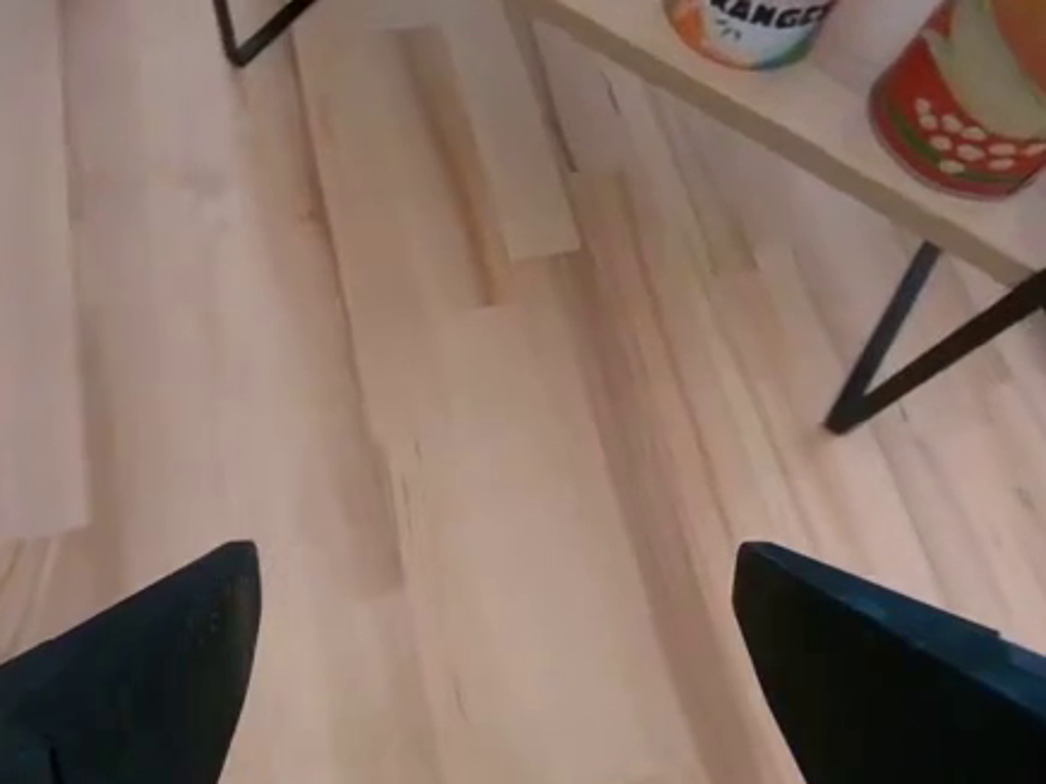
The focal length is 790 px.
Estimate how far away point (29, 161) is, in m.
0.437
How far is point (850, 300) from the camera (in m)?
0.437
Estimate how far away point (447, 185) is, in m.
0.447
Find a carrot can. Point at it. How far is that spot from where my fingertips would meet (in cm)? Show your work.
Where the fingertips would meet: pixel (509, 570), depth: about 10.9 cm
Carrot can: pixel (768, 39), depth: about 28.2 cm
Ahead = object depth - fingertip depth = 28.2 - 10.9 = 17.3 cm
Right of the fingertips: about 11.1 cm
Down from the fingertips: about -16.2 cm
Straight-line distance = sqrt(ahead^2 + right^2 + down^2) = sqrt(17.3^2 + 11.1^2 + (-16.2)^2) = 26.2 cm
